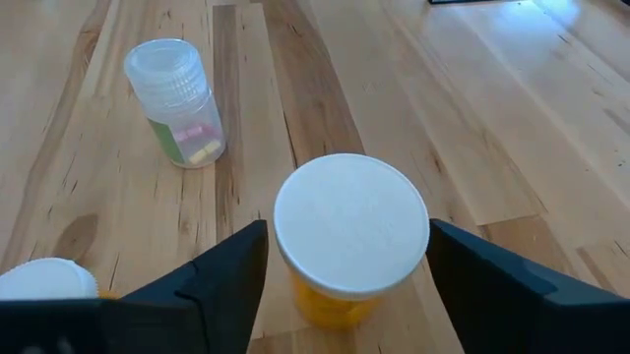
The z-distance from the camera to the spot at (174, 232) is 0.157 metres.
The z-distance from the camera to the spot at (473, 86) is 0.236 metres.
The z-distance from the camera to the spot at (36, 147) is 0.184 metres.
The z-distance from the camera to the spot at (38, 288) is 0.081 metres.
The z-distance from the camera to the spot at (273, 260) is 0.151 metres.
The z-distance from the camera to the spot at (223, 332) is 0.069 metres.
